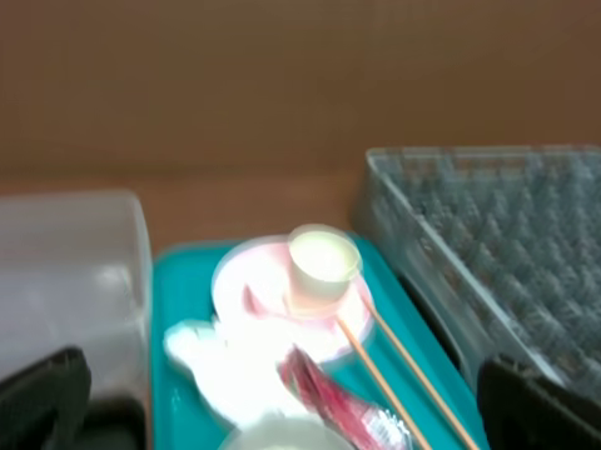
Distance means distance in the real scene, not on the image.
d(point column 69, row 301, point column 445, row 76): 66.6 centimetres
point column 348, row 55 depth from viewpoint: 63.7 centimetres
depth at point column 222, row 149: 67.8 centimetres
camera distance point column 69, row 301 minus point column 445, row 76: -26.3 centimetres
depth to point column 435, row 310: 47.2 centimetres
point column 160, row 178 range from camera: 67.9 centimetres
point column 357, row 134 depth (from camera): 73.0 centimetres
